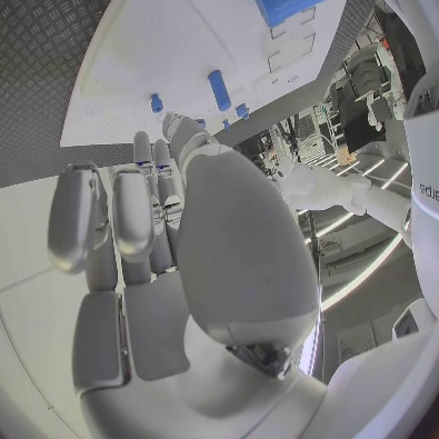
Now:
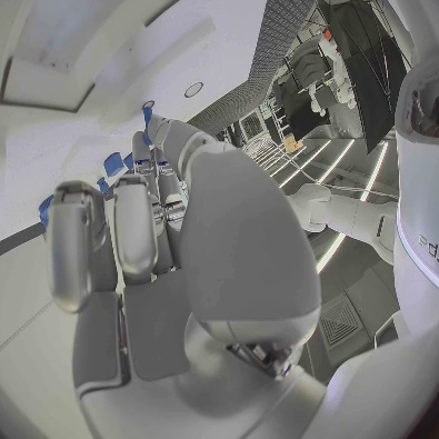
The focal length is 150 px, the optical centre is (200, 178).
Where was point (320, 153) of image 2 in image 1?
[372, 171]
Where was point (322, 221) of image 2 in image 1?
[362, 205]
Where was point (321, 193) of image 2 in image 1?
[363, 181]
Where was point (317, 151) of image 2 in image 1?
[370, 168]
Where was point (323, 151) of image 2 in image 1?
[376, 170]
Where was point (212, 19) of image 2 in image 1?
[312, 41]
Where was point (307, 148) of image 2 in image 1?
[360, 163]
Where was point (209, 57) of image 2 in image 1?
[305, 56]
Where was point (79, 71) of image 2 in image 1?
[273, 46]
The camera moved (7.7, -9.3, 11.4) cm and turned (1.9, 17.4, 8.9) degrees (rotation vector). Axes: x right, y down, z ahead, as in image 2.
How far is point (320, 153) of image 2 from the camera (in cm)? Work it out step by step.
Match in image 1: (372, 171)
Lens distortion: too large to triangulate
Depth ≈ 264.9 cm
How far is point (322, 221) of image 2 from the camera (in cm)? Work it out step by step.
Match in image 1: (362, 205)
Lens distortion: too large to triangulate
Depth ≈ 33.1 cm
